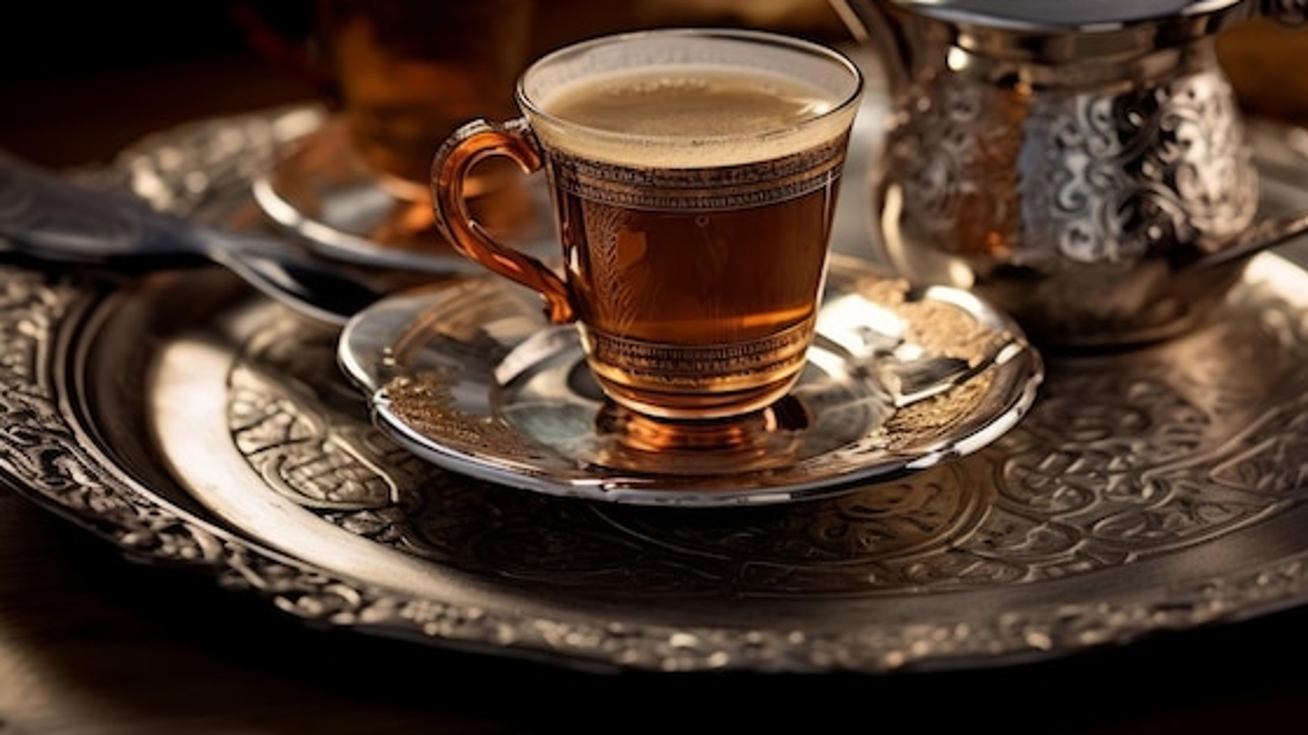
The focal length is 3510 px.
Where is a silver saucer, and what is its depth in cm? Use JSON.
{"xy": [801, 443], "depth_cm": 62.4}
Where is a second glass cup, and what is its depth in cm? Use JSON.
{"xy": [677, 216], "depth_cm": 60.7}
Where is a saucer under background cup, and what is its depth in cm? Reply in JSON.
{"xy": [377, 211], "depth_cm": 75.4}
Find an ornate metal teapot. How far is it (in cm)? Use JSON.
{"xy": [1091, 90], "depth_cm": 66.7}
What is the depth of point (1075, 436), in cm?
64.8
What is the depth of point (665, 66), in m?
0.648
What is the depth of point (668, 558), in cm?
59.9
